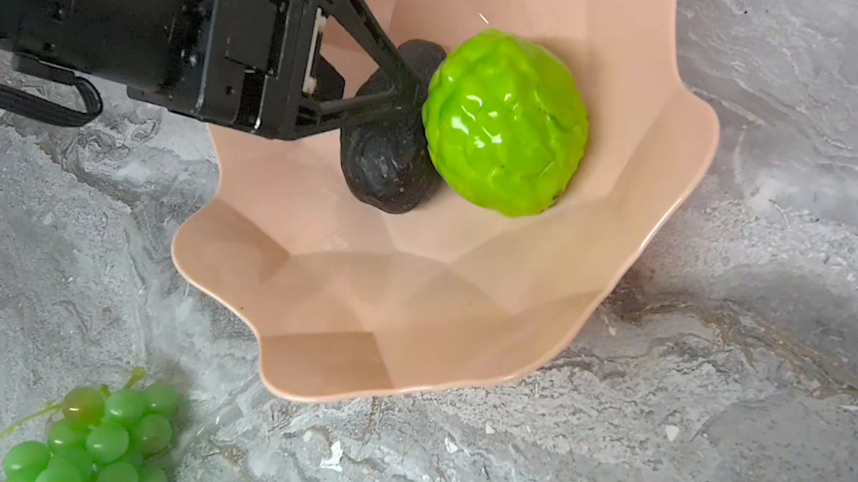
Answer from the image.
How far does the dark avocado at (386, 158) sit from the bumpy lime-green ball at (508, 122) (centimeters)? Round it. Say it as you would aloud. Seven centimetres.
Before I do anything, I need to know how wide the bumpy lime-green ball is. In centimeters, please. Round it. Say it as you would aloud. Seven centimetres.
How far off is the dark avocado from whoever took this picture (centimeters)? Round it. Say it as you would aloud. Twenty-six centimetres.
